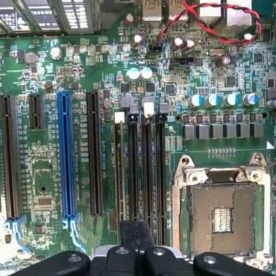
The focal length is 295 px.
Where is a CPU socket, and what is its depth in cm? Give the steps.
Position in the image: (221, 215)
Opposite edges: (173, 206), (270, 205)
Span in pixels = sqrt((270 - 173)^2 + (206 - 205)^2) = 97 px
Real span: about 7.8 cm
Distance from the camera = focal length * real span / span in pixels = 295 * 7.8 / 97 = 23.7 cm
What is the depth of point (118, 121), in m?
0.214
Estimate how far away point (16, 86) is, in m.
0.217
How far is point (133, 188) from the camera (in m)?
0.222
